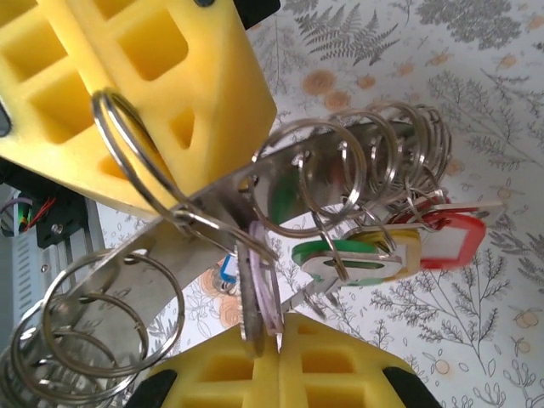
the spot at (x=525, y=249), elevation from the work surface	0.000 m
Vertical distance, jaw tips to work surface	0.193 m
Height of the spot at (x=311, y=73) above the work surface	0.000 m
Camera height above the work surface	0.287 m
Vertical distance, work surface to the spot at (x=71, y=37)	0.263 m
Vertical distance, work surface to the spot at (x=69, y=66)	0.261 m
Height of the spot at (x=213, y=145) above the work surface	0.247 m
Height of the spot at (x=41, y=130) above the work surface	0.257 m
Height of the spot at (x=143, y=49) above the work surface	0.257 m
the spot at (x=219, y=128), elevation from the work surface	0.248 m
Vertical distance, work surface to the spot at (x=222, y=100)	0.250 m
